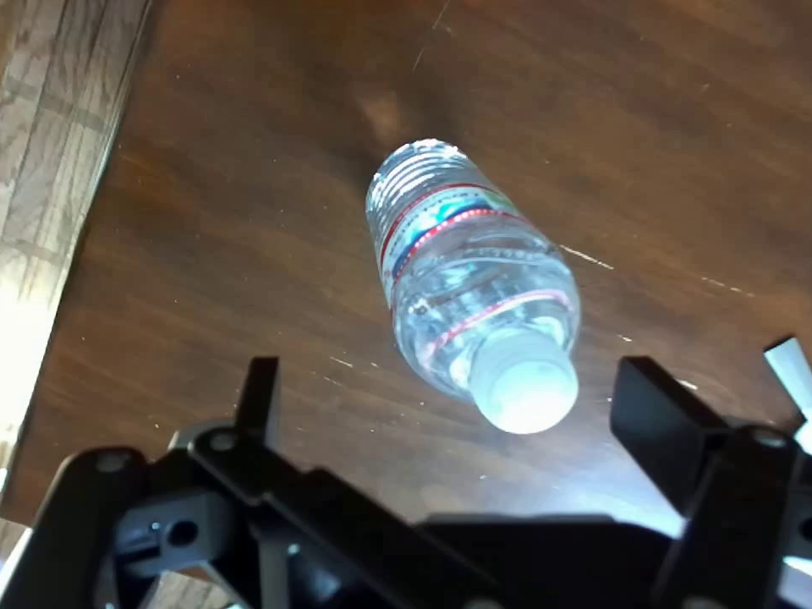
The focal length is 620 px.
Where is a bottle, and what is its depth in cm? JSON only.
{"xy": [477, 277], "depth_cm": 19.2}
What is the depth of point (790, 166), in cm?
34.6
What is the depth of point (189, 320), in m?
0.39
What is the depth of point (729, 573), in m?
0.07
